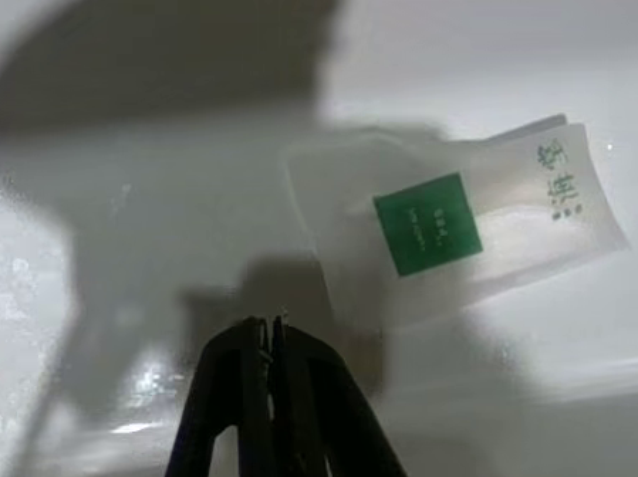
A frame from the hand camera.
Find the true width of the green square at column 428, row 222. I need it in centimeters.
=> 2.8 cm
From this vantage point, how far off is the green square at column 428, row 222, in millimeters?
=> 296 mm
